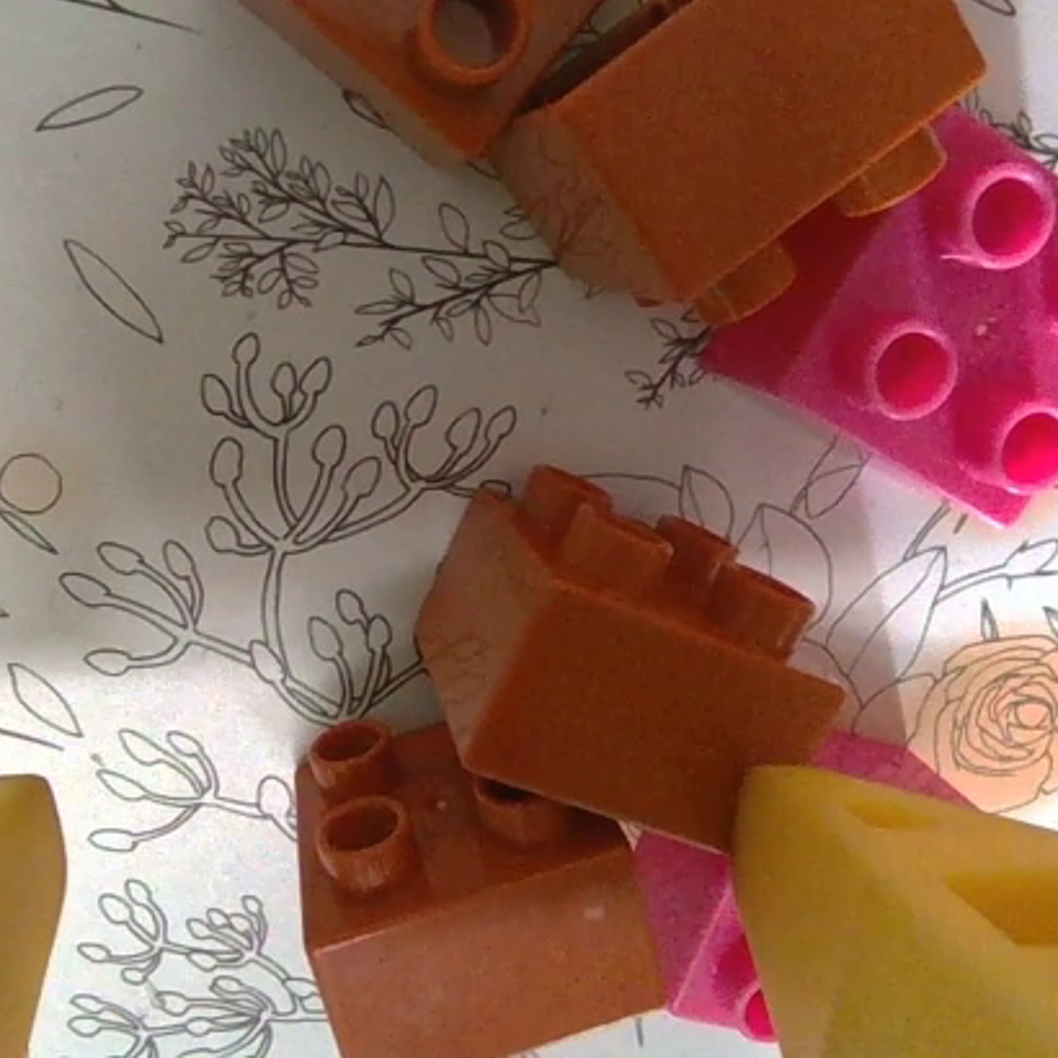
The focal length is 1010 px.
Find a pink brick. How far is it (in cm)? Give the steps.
Position in the image: (956, 323)
Opposite edges: (863, 443), (1045, 170)
Apparent size = sqrt((1045 - 863)^2 + (443 - 170)^2) = 328 px
True size ≈ 2.9 cm
Distance = focal length * true size / apparent size = 1010 * 2.9 / 328 = 8.9 cm
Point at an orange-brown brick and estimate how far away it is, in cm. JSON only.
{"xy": [605, 651], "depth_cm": 8.8}
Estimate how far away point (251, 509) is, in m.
0.113
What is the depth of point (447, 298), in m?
0.110
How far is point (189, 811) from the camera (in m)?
0.120
